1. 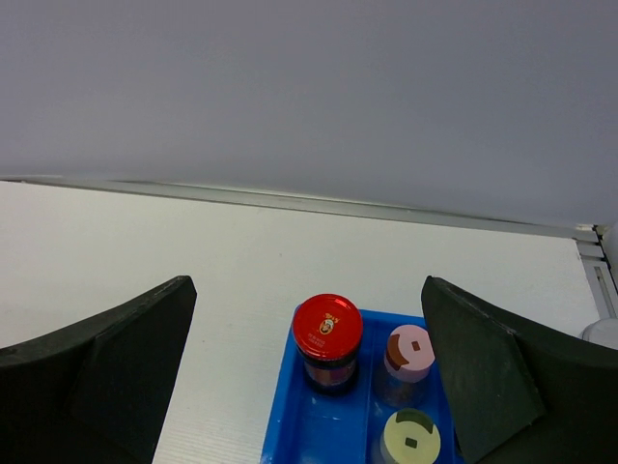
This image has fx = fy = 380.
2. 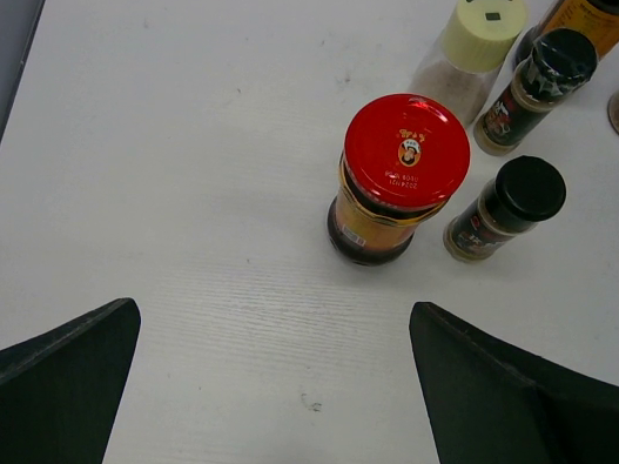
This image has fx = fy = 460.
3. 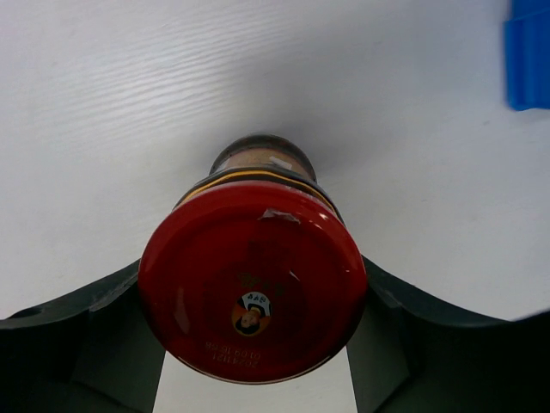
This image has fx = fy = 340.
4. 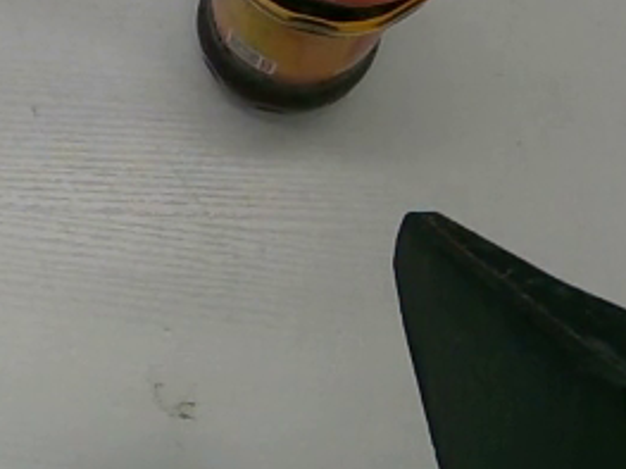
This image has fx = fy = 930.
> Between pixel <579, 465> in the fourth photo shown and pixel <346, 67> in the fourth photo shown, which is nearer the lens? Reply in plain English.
Pixel <579, 465> in the fourth photo shown, I think.
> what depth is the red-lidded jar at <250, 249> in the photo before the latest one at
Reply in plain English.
Somewhere near 9 cm.
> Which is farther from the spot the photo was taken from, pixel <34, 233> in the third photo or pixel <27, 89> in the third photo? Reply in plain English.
Pixel <34, 233> in the third photo is more distant.
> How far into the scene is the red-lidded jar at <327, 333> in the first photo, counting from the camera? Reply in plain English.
Approximately 35 cm.
